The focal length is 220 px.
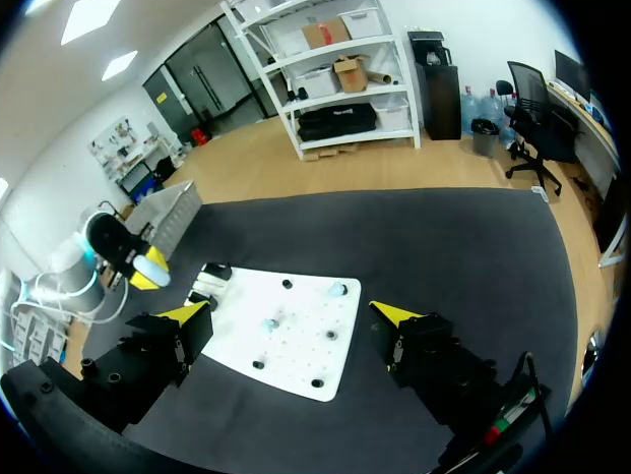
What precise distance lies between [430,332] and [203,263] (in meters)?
0.429

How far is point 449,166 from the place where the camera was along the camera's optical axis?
1361 millimetres

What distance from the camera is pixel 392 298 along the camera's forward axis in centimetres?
24.9

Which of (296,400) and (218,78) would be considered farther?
(218,78)

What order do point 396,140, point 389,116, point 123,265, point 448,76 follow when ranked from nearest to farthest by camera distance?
1. point 123,265
2. point 448,76
3. point 389,116
4. point 396,140

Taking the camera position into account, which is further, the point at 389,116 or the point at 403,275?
the point at 389,116

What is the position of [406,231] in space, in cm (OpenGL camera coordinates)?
(13.8, 0.8, -30.3)

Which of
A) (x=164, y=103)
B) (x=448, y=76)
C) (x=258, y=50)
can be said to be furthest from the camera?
(x=164, y=103)

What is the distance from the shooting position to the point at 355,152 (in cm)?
184.8

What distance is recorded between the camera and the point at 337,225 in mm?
354

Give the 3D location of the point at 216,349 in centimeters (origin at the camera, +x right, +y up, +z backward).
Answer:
(-14.2, -16.9, -26.4)

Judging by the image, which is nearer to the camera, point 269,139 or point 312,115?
point 312,115

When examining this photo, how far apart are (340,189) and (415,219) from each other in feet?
4.296

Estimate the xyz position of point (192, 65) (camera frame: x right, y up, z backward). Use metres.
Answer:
(-2.062, 2.987, -2.371)

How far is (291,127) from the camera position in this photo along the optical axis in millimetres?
1808

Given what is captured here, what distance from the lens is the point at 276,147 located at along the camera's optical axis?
2.411 meters

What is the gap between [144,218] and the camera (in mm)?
607

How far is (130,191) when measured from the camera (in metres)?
2.440

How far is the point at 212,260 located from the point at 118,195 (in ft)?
12.611

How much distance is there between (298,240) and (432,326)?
302 millimetres

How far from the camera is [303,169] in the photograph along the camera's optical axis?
1.913 meters

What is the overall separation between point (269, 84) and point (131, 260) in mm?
1765

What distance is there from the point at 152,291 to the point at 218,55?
379.9 centimetres
